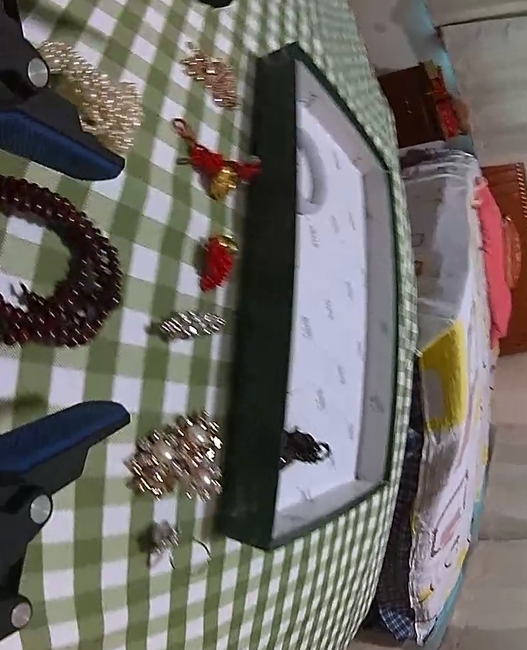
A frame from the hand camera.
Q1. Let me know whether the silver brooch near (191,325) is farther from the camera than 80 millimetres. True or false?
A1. true

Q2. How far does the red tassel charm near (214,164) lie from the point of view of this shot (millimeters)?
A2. 196

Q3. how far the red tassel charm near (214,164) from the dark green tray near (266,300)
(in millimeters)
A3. 77

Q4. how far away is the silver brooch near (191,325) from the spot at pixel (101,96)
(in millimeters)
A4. 109

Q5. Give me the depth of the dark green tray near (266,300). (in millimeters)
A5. 209

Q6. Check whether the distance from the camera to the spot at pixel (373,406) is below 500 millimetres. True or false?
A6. true

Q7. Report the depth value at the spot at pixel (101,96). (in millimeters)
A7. 124

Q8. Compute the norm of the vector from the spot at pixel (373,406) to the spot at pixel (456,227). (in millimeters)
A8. 811

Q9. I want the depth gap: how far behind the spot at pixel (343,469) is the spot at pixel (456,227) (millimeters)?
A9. 634

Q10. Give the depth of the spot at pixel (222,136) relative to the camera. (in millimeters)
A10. 214

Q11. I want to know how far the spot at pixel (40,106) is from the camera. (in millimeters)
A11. 66

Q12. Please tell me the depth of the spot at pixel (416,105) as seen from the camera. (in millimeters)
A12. 1839

